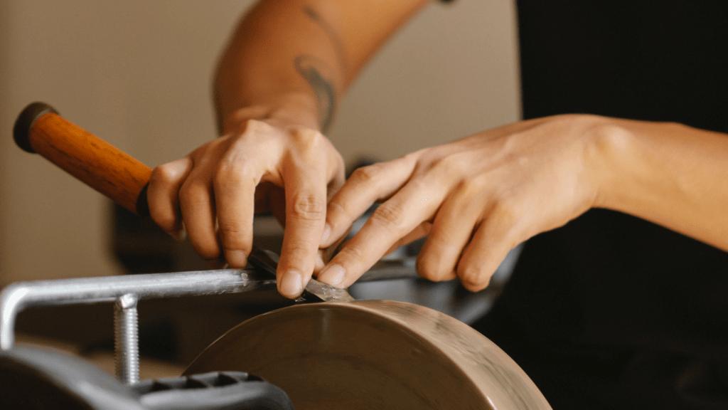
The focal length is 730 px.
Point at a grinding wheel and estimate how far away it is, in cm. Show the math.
Pixel: (372, 359)
Edge pixels: (212, 344), (532, 382)
Size in the image = √((532 - 212)² + (382 - 344)²) = 322 px
True size ≈ 16.8 cm
Depth = focal length × true size / size in the image = 730 × 16.8 / 322 = 38.1 cm
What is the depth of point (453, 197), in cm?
52.2
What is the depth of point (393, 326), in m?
0.364
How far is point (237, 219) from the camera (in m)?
0.473
